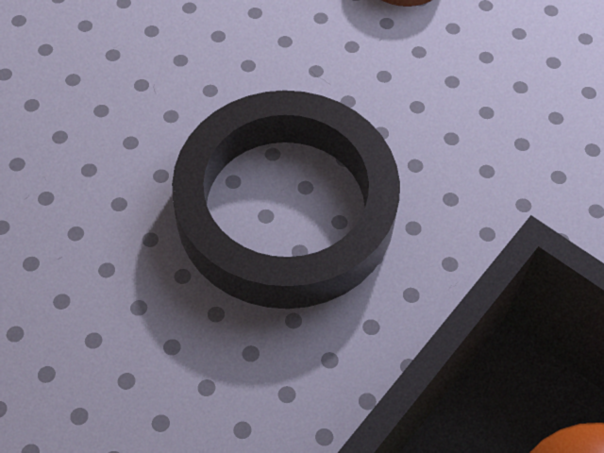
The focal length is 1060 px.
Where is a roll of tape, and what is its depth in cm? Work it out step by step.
Location: (291, 126)
Endpoints: (173, 199), (399, 199)
Span in the image = 399 - 173 = 226 px
Physical span ≈ 10.3 cm
Depth = focal length · physical span / span in the image = 1060 · 10.3 / 226 = 48.3 cm
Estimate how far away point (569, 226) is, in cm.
50.6
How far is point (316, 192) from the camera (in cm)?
51.2
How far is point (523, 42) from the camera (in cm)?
55.9
